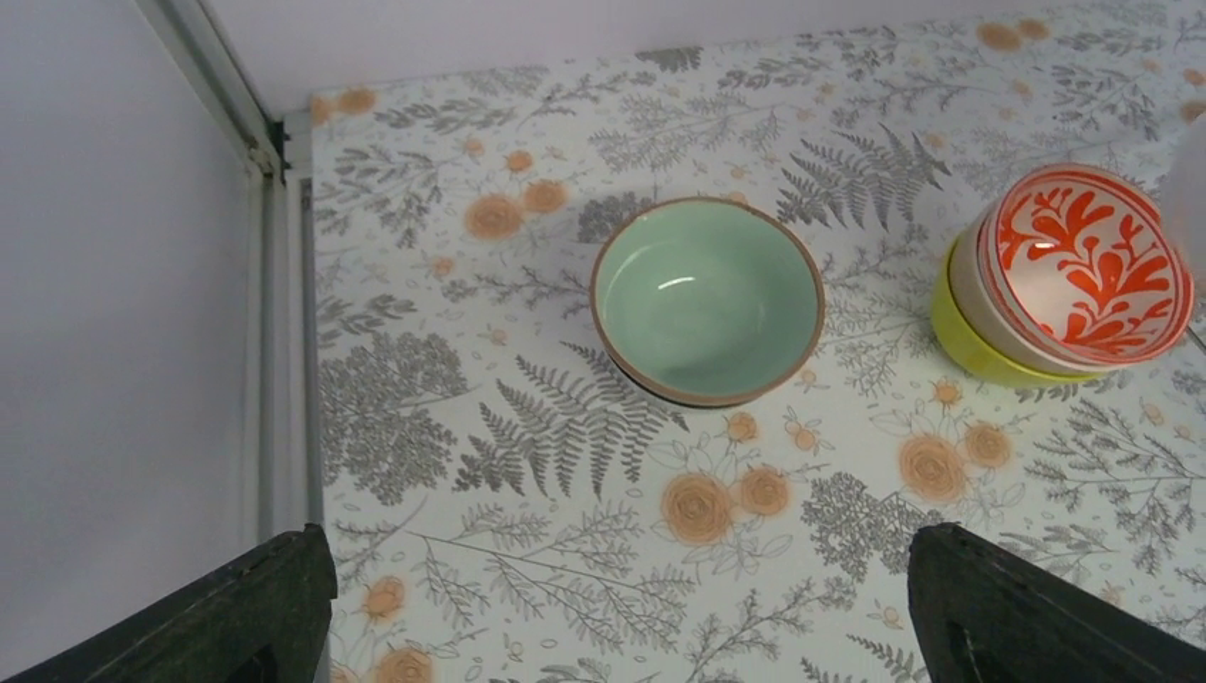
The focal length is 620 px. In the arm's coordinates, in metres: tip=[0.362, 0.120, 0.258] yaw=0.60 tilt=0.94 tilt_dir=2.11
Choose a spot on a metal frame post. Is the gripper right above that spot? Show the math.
Metal frame post: at (278, 285)
Spot straight below the gripper: (587, 639)
Gap right in the image ≈ -0.227 m
Gap up in the image ≈ 0.235 m
Image right, in the arm's axes = (cos(yaw), sin(yaw)) = (cos(0.60), sin(0.60)) = (0.825, 0.565)
Image up, in the arm's axes = (-sin(yaw), cos(yaw)) = (-0.565, 0.825)
Move = gap right × image right + gap up × image up = -0.227 × (0.825, 0.565) + 0.235 × (-0.565, 0.825) = (-0.320, 0.066) m
New position = tip + move = (0.362, 0.120) + (-0.320, 0.066) = (0.042, 0.186) m
Length of the move = √((-0.320)² + 0.066²) = 0.327 m
Lined up (within 0.02 m)? 0.327 ≥ 0.02, so no
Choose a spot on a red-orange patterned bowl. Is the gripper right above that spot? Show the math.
Red-orange patterned bowl: at (1084, 265)
Spot straight below the gripper: (587, 639)
Gap right in the image ≈ 0.299 m
Gap up in the image ≈ 0.199 m
Image right, in the arm's axes = (cos(yaw), sin(yaw)) = (cos(0.60), sin(0.60)) = (0.825, 0.565)
Image up, in the arm's axes = (-sin(yaw), cos(yaw)) = (-0.565, 0.825)
Move = gap right × image right + gap up × image up = 0.299 × (0.825, 0.565) + 0.199 × (-0.565, 0.825) = (0.134, 0.333) m
New position = tip + move = (0.362, 0.120) + (0.134, 0.333) = (0.496, 0.453) m
Length of the move = √(0.134² + 0.333²) = 0.359 m
Lined up (within 0.02 m)? 0.359 ≥ 0.02, so no
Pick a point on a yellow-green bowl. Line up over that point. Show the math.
Yellow-green bowl: at (964, 330)
Spot straight below the gripper: (587, 639)
Gap right in the image ≈ 0.218 m
Gap up in the image ≈ 0.159 m
Image right, in the arm's axes = (cos(yaw), sin(yaw)) = (cos(0.60), sin(0.60)) = (0.825, 0.565)
Image up, in the arm's axes = (-sin(yaw), cos(yaw)) = (-0.565, 0.825)
Move = gap right × image right + gap up × image up = 0.218 × (0.825, 0.565) + 0.159 × (-0.565, 0.825) = (0.090, 0.254) m
New position = tip + move = (0.362, 0.120) + (0.090, 0.254) = (0.452, 0.374) m
Length of the move = √(0.090² + 0.254²) = 0.269 m
Lined up to begin with (within 0.02 m)? 0.269 ≥ 0.02, so no
